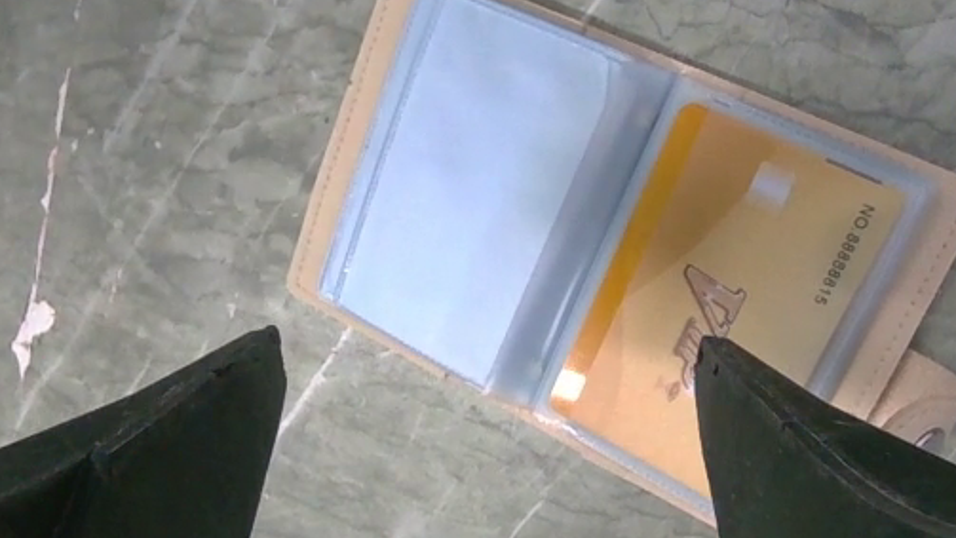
Operator: how far is the tan card holder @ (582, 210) off the gripper centerline, left or right (mm)?
Robot: Around 22 millimeters right.
Operator: What is the projected distance from the fingertips to the tan card holder along the approach direction (mm)?
Robot: Around 62 millimeters forward.
Operator: Still short of the golden card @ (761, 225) after the jaws advance 90 millimeters straight ahead?
Robot: No.
